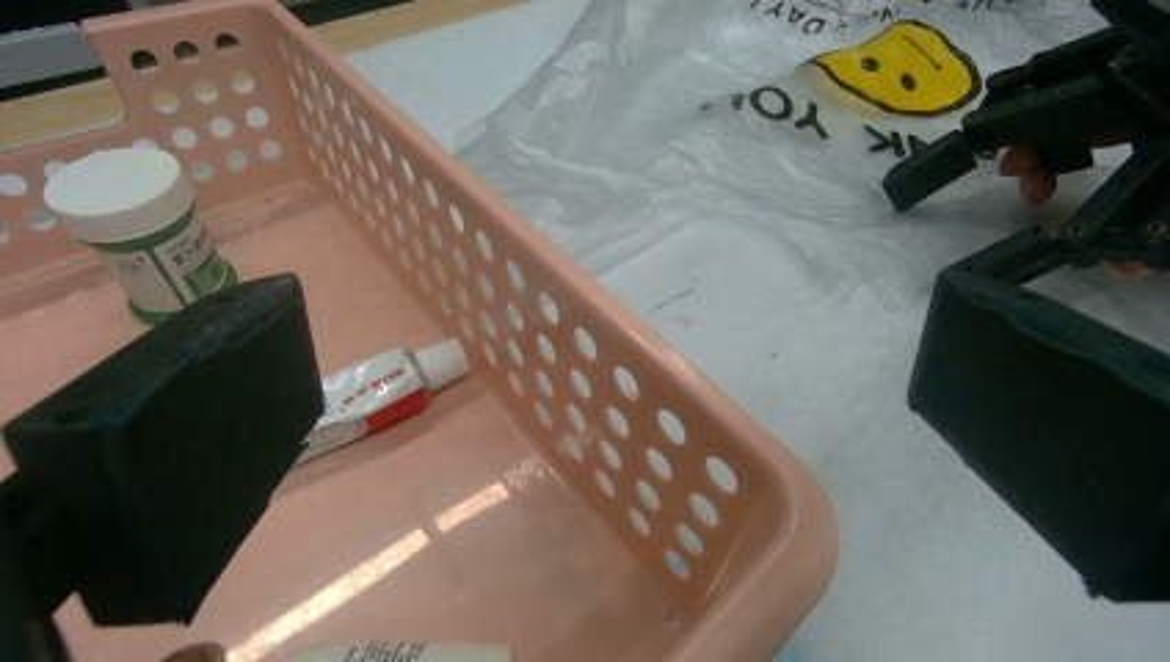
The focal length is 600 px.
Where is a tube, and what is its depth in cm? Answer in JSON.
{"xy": [379, 390], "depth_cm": 19.6}
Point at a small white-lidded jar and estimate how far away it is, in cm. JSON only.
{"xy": [120, 197], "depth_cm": 19.7}
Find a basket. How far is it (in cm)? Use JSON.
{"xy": [578, 517], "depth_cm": 18.9}
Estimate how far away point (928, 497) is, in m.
0.201
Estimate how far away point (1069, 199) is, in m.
0.306
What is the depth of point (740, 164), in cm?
31.8
